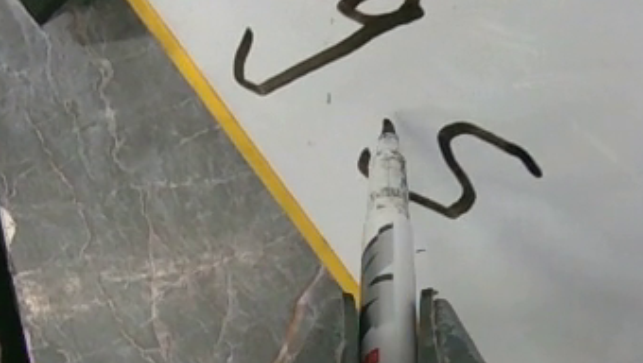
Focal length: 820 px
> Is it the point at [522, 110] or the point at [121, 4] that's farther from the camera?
point at [121, 4]
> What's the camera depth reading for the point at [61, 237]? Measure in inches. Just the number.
10.0
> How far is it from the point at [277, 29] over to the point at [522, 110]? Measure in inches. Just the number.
2.5
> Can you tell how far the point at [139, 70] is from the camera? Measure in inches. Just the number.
9.8
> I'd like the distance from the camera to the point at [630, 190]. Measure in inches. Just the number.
6.4
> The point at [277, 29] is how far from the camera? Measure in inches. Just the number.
7.9
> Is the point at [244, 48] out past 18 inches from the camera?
nope
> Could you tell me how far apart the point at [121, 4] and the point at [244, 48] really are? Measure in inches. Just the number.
2.2
